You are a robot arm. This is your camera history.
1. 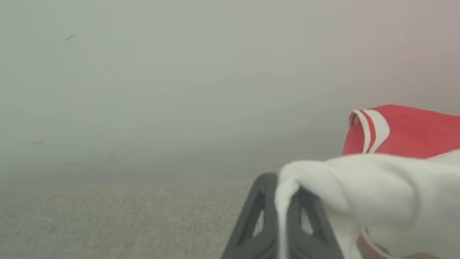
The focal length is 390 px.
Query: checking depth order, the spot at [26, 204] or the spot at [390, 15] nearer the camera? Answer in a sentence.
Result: I'd say the spot at [26, 204].
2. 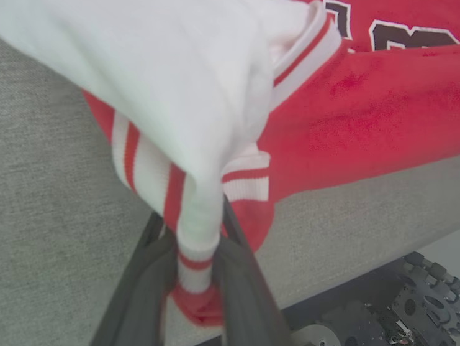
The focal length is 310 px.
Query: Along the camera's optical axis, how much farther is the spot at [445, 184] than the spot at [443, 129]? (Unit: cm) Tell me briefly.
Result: Around 5 cm, I think.
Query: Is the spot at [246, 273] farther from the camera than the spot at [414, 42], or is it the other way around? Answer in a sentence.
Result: My answer is the spot at [414, 42].
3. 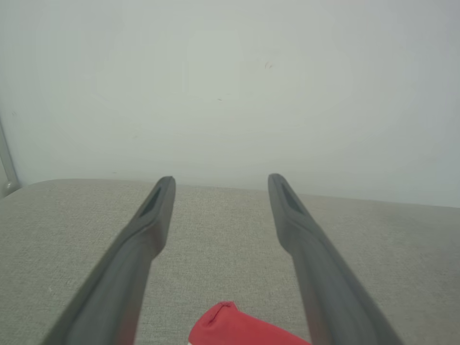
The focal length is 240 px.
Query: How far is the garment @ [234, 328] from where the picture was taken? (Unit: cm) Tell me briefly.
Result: 23 cm or so.
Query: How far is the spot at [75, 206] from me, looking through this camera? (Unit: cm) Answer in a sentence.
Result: I'd estimate 39 cm.
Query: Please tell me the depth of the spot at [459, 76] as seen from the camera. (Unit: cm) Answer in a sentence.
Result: That's 57 cm.
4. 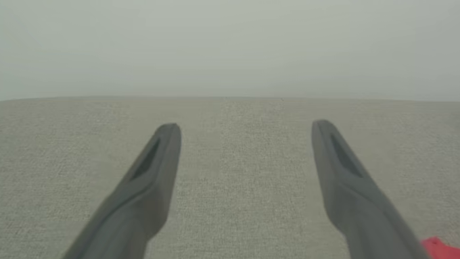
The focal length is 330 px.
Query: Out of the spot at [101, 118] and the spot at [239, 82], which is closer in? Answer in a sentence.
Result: The spot at [101, 118] is closer to the camera.
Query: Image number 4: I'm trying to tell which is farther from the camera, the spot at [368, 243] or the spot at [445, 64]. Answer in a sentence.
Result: The spot at [445, 64] is deeper.
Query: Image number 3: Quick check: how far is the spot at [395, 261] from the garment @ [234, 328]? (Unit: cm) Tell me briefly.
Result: approx 27 cm
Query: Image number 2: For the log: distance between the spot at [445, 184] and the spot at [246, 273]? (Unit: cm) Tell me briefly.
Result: About 23 cm.
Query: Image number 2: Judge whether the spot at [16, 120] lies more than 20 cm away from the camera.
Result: No
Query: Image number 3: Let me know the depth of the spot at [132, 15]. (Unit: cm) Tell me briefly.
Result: Looks like 50 cm.
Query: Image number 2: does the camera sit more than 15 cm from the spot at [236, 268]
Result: No
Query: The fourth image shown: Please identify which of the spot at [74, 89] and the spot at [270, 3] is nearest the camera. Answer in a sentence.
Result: That would be the spot at [270, 3].
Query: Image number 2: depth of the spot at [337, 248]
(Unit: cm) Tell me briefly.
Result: Roughly 20 cm.
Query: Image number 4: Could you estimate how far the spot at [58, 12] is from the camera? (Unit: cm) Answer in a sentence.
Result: It's about 60 cm away.
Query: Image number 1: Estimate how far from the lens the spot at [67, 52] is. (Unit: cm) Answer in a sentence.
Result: The spot at [67, 52] sits about 40 cm away.
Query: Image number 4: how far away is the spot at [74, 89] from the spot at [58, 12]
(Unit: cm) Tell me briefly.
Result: Roughly 15 cm in a straight line.
